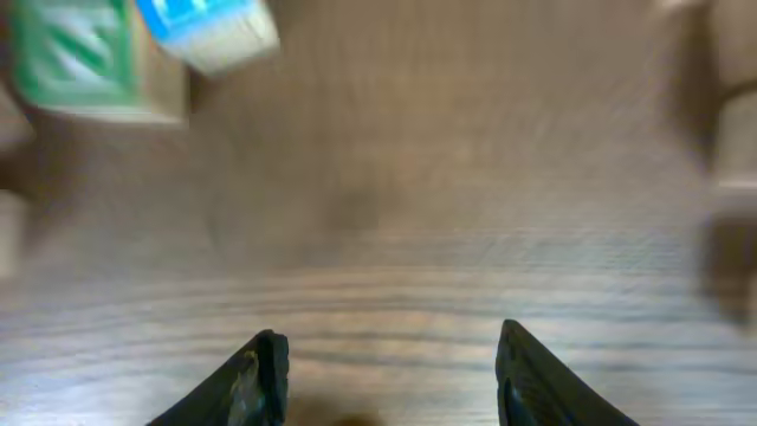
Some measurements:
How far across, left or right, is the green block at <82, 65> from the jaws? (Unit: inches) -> left 3.2 in
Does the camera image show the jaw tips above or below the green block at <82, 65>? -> below
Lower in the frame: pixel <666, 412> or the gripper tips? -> pixel <666, 412>
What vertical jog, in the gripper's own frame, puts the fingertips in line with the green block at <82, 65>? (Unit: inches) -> up 2.5 in
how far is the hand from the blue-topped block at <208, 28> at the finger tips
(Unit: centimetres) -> 9.8 cm
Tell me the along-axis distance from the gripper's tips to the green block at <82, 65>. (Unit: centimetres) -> 4.2 cm
